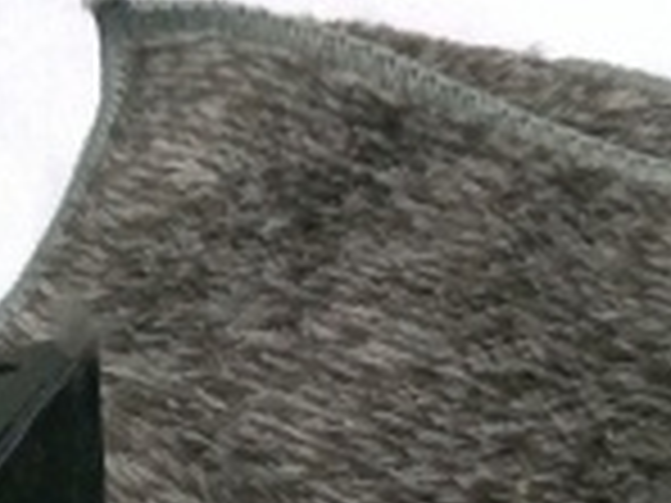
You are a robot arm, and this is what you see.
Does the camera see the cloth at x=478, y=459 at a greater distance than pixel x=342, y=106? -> No.
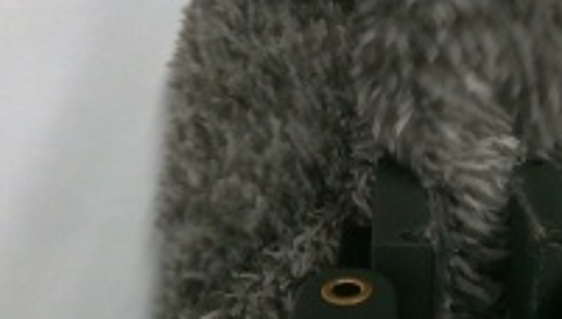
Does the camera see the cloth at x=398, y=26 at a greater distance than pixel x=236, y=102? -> No.
